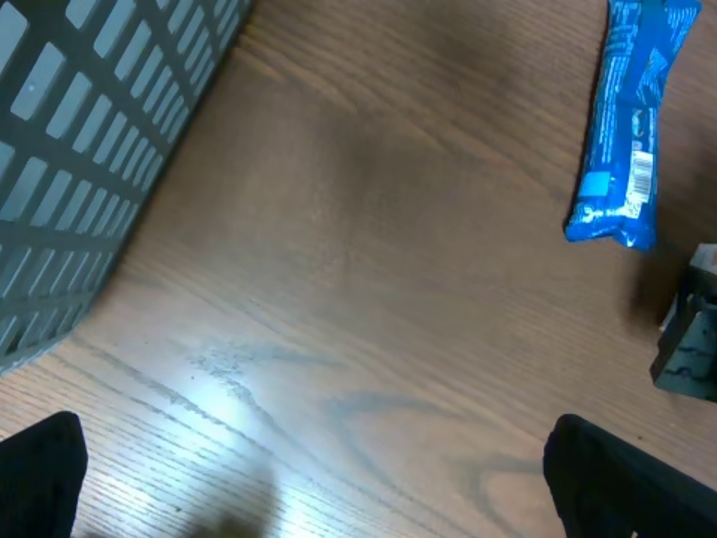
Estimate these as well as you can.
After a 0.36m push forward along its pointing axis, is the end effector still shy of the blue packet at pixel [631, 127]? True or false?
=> false
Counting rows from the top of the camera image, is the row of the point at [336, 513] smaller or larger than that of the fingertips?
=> larger
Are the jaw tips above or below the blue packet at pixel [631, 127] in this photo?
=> below
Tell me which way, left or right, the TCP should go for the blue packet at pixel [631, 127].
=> right
